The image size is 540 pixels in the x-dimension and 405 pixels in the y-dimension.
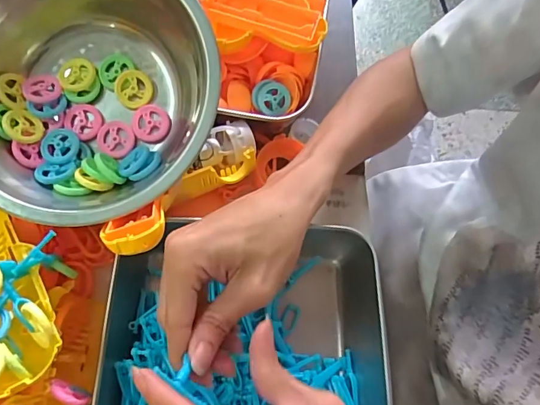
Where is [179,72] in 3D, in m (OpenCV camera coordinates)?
(-0.072, -0.103, 0.346)

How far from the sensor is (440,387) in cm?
40.9

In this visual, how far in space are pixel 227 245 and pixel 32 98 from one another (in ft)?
0.691

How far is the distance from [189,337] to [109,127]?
18.7 centimetres

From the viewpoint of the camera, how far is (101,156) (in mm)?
335

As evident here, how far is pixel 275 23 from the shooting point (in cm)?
37.8

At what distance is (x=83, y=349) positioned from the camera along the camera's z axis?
335 mm

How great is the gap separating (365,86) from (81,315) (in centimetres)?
29.8

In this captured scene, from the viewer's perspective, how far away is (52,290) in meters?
0.299

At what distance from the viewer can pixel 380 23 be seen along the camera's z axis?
135.0cm

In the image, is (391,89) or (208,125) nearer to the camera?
(208,125)

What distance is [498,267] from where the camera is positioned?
17.06 inches

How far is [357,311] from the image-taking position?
368 millimetres

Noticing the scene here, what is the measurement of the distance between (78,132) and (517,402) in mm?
373

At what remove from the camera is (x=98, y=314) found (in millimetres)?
349

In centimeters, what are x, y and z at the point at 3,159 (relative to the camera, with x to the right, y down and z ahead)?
(-20.0, -3.2, 31.9)

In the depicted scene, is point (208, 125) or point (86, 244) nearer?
point (208, 125)

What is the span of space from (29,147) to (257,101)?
191 millimetres

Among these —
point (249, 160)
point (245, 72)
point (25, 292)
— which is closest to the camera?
point (25, 292)

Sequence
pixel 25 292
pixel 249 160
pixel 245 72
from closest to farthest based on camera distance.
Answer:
pixel 25 292, pixel 249 160, pixel 245 72

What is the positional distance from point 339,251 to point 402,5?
1233 millimetres

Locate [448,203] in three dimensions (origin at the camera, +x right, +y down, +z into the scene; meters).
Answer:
(0.187, 0.001, 0.490)
